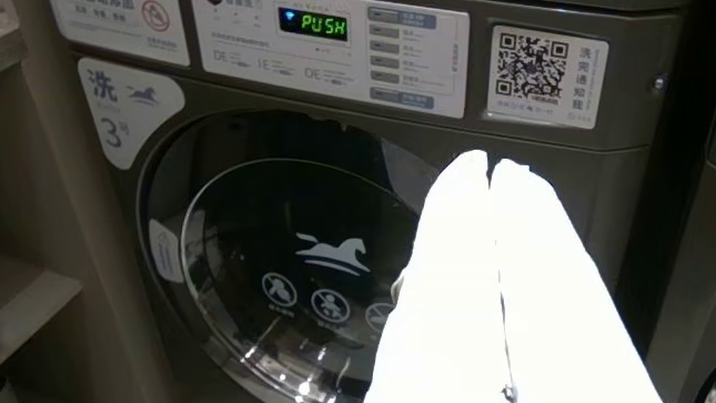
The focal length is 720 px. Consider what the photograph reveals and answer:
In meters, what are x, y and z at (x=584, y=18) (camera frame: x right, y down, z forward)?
(0.188, -0.152, 0.592)

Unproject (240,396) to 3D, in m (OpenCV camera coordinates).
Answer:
(-0.184, 0.308, 1.151)

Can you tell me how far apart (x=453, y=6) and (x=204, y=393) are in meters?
0.818

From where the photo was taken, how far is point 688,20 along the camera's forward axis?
595 millimetres

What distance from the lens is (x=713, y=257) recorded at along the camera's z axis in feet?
2.186

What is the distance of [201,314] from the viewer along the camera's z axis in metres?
1.064

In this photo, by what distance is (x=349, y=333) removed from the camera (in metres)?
0.967

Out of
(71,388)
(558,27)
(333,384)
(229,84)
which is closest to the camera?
(558,27)

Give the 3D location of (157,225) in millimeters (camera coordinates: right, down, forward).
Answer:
(-265, 33, 992)

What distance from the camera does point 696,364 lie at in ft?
2.435

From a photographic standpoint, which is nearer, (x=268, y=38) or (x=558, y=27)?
(x=558, y=27)

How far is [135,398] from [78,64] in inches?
27.44

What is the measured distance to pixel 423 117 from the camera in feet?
2.316

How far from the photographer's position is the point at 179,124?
0.856m

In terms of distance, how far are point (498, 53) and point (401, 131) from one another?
0.135 metres

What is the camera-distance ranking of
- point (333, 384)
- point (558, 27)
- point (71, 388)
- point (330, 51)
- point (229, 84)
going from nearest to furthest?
point (558, 27) → point (330, 51) → point (229, 84) → point (333, 384) → point (71, 388)

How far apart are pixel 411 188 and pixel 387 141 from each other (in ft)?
0.200

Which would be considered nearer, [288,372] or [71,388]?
[288,372]

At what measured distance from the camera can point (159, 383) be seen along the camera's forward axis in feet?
4.286

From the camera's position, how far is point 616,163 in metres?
0.667

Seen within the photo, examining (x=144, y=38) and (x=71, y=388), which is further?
(x=71, y=388)

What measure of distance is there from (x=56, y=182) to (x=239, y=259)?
11.20 inches
